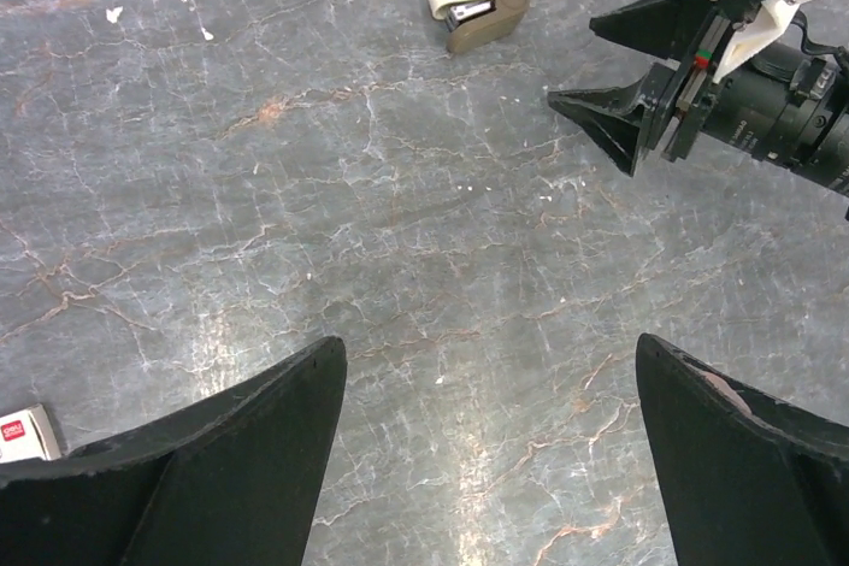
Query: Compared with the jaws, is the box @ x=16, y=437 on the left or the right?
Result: Left.
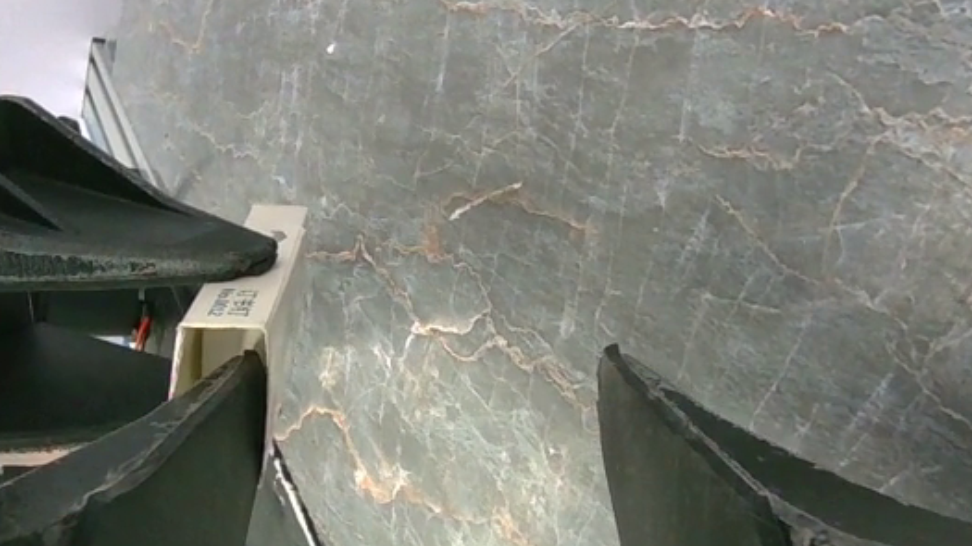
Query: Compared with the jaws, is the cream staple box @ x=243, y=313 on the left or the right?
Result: Left.
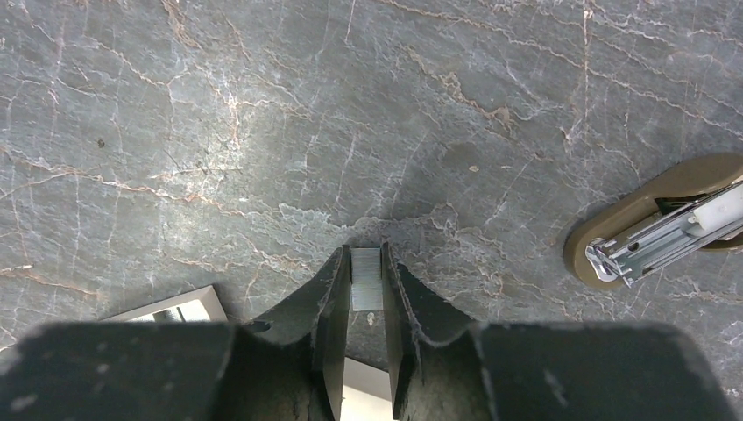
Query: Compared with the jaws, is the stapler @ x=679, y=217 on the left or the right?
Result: Right.
